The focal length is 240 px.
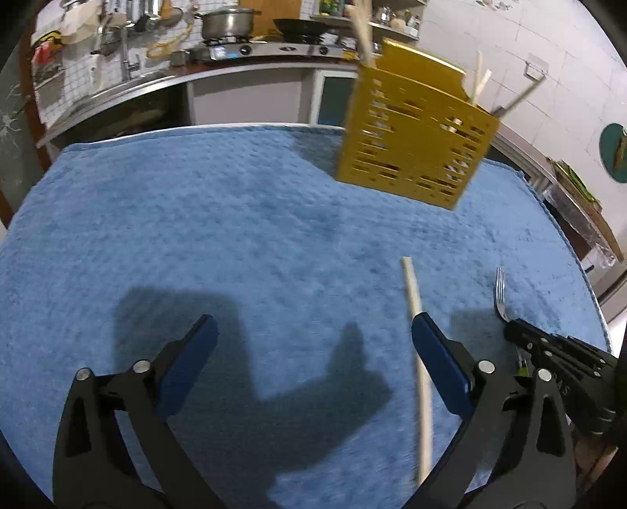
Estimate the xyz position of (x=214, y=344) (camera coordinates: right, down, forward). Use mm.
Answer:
(-48, 46, 104)

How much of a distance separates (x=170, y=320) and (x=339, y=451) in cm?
13.5

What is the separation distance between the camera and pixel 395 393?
0.423 ft

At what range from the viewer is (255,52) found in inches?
28.83

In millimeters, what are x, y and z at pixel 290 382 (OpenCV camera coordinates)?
(-14, 79, 128)

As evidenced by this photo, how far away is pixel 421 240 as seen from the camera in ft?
0.717

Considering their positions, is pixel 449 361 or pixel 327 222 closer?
pixel 449 361

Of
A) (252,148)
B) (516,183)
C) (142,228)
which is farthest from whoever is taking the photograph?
(516,183)

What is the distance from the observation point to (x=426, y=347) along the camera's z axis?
0.306ft

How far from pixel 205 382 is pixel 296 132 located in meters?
0.325

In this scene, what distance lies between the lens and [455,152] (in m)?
0.206

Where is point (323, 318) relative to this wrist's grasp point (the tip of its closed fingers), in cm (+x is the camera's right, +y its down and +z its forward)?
(0.7, 1.1, 2.6)

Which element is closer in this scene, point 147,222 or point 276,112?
point 147,222

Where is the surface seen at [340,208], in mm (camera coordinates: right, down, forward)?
(26, -40, 229)

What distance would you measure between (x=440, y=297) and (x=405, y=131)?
156 mm

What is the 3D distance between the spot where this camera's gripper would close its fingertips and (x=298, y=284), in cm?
4.3

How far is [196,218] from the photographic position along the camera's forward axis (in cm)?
19.6

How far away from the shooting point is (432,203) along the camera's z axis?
26.2cm

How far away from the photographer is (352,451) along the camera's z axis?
0.104 m

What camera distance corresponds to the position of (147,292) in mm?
146

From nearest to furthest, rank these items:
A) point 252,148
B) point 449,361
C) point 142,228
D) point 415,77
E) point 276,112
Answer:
point 449,361
point 142,228
point 415,77
point 252,148
point 276,112

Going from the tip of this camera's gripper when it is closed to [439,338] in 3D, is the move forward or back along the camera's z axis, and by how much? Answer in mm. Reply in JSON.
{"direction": "back", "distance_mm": 46}

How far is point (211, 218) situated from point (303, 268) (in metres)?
0.093

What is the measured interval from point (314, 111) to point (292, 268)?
117.9 cm

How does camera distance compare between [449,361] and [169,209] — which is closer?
[449,361]

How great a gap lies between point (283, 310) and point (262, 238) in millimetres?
64

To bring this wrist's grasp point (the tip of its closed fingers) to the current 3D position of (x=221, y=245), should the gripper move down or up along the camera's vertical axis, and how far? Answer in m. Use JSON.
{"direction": "up", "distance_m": 0.038}
